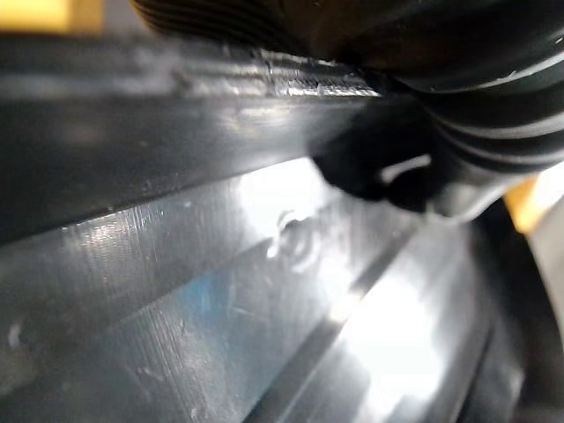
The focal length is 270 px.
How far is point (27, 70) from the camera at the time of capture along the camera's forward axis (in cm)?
2.7

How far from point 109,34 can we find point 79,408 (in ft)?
0.22

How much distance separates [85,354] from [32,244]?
24mm

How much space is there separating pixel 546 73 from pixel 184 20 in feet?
0.31

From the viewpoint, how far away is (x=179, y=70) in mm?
35

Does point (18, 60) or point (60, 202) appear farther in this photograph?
point (60, 202)

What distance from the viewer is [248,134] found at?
0.06 meters

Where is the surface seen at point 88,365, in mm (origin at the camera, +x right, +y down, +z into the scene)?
(-41, 29, 53)

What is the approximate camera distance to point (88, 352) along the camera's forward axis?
0.05m

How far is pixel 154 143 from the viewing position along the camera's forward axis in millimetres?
45

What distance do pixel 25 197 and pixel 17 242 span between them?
0.01 m

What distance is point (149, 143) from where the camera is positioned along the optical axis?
4.5 cm

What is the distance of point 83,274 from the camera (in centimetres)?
5.4

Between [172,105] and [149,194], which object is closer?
[172,105]

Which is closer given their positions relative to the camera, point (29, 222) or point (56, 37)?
point (56, 37)

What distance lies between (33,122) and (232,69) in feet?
0.08

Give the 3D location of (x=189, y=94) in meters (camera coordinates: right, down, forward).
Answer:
(-0.014, -0.017, 0.037)

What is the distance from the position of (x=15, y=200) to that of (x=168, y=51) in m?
0.04

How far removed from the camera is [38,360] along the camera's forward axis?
49mm

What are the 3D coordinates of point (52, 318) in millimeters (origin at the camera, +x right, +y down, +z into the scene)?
(-46, 19, 50)

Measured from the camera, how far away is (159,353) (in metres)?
0.06
